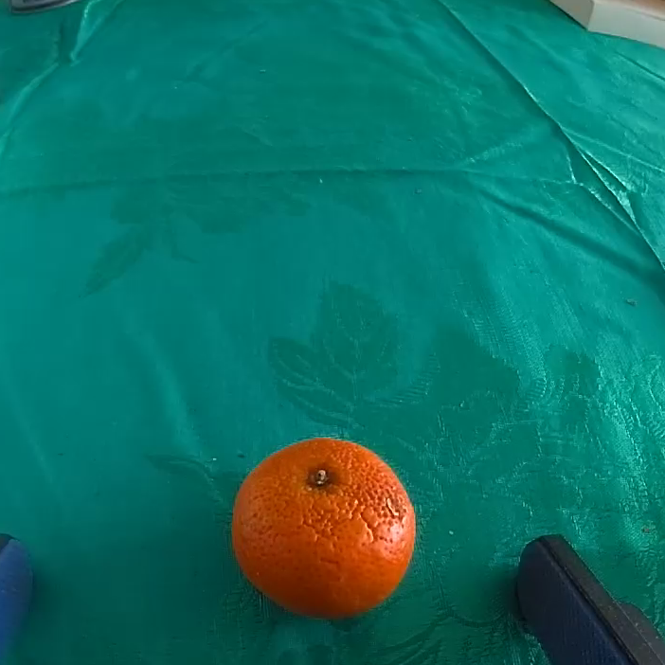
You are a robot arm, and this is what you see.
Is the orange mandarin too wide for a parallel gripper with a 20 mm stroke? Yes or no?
yes

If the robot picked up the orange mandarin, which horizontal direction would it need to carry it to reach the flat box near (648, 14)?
right

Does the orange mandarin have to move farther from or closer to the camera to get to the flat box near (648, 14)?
farther

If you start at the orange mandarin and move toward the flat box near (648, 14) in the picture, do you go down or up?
up

